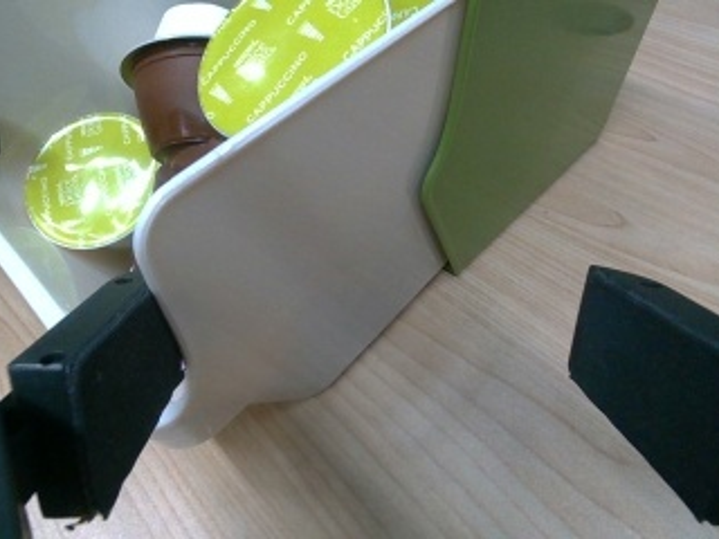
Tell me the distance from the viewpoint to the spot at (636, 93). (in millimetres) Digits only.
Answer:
275
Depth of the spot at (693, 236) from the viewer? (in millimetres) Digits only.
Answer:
210
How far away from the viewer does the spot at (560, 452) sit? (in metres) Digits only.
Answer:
0.156
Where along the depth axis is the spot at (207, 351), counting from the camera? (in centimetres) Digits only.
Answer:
9.5
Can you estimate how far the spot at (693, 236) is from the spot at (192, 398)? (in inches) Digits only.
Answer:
8.2
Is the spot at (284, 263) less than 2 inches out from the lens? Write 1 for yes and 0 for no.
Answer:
0
